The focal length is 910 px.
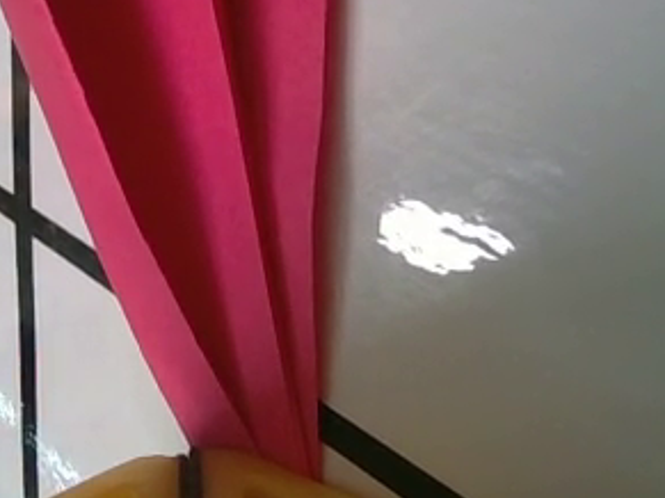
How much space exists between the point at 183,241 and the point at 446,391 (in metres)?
0.028

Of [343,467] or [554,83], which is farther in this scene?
[343,467]

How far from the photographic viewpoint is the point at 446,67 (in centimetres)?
6.4

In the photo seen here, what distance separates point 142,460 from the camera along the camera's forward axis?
88mm

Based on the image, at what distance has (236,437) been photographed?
3.53 inches

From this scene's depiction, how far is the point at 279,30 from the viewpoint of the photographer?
2.79 inches

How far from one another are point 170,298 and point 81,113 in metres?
0.020

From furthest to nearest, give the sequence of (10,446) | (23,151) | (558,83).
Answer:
(10,446) → (23,151) → (558,83)

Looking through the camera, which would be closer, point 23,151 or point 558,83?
point 558,83

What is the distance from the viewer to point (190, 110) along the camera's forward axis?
0.258ft

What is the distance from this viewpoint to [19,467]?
0.434ft

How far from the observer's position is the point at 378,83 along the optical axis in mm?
68

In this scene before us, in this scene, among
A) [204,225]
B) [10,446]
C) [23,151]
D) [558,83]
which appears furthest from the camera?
[10,446]

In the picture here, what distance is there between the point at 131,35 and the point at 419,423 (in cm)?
4.1

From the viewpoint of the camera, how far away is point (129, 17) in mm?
78

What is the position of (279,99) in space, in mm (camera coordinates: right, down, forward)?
(-4, -12, 73)

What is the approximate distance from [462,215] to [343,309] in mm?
16

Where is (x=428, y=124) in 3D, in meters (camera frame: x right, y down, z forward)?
(0.007, -0.009, 0.066)

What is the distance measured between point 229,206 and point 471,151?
24mm

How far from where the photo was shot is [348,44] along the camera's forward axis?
6.9 cm

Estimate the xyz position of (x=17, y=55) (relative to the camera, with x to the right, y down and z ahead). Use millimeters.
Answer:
(-37, -22, 100)

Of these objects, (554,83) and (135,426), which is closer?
(554,83)
